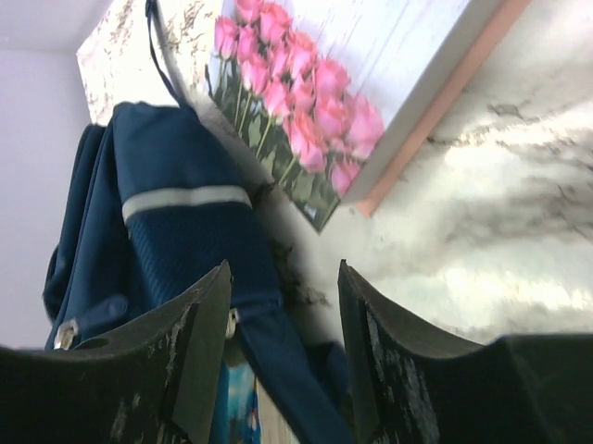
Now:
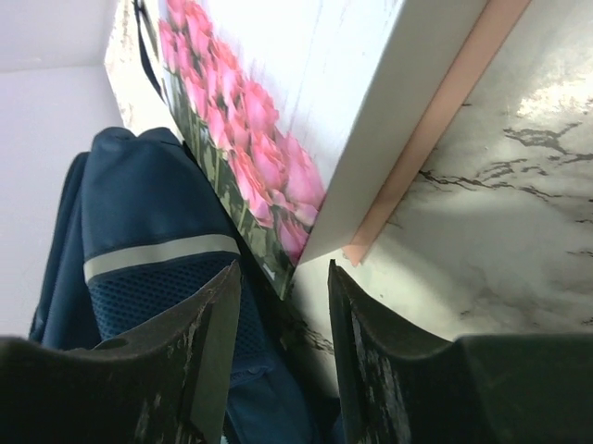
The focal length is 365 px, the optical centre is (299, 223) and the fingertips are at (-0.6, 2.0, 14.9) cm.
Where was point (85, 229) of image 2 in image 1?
[122, 174]
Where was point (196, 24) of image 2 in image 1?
[272, 19]
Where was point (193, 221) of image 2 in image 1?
[219, 174]
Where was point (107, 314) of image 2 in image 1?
[148, 245]
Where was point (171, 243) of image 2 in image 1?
[202, 189]
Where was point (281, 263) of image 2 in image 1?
[326, 199]
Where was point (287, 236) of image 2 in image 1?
[338, 175]
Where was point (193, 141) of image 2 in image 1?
[237, 114]
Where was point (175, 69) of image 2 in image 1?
[230, 56]
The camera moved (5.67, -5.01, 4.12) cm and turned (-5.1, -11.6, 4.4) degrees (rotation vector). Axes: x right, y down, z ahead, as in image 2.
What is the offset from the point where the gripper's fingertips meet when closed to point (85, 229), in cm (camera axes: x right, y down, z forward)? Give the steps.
Same point in image 1: (122, 174)
Lens distortion: small
Without the rotation = (122, 174) rotated by (5.1, 11.6, -4.4) degrees = (200, 156)
Shift in x = 200 − 85 = 115 px
Pixels from centre = 200 − 299 = -99 px
Depth = (focal length × move right − pixels from centre × move ahead) ÷ shift = (365 × 5.67 − (-99) × 4.12) ÷ 115 = (2069.55 − (-407.88)) ÷ 115 = 2477.43 ÷ 115 = 21.5 cm
Right of the camera = (x − centre x) × depth ÷ focal length = (85 − 299) × 21.5 ÷ 365 = -12.6 cm
Down from the camera = (y − centre y) × depth ÷ focal length = (229 − 223) × 21.5 ÷ 365 = 0.4 cm
From the fingertips = (right, down, depth) − fingertips = (-12.6, 0.4, 21.5) − (-0.6, 2.0, 14.9) = (-12.0, -1.6, 6.6) cm
Is that point where the fingertips would close? no
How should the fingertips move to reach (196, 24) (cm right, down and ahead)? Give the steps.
Same point in image 1: (272, 19)
Lens distortion: small
Without the rotation = (272, 19) rotated by (5.1, 11.6, -4.4) degrees = (329, -26)
Shift in x = 329 − 196 = 133 px
Pixels from centre = 329 − 299 = 30 px
Depth = (focal length × move right − pixels from centre × move ahead) ÷ shift = (365 × 5.67 − 30 × 4.12) ÷ 133 = (2069.55 − 123.6) ÷ 133 = 1945.95 ÷ 133 = 14.6 cm
Right of the camera = (x − centre x) × depth ÷ focal length = (196 − 299) × 14.6 ÷ 365 = -4.1 cm
Down from the camera = (y − centre y) × depth ÷ focal length = (24 − 223) × 14.6 ÷ 365 = -8.0 cm
From the fingertips = (right, down, depth) − fingertips = (-4.1, -8.0, 14.6) − (-0.6, 2.0, 14.9) = (-3.5, -10.0, -0.3) cm
Is that point where the fingertips would close? no
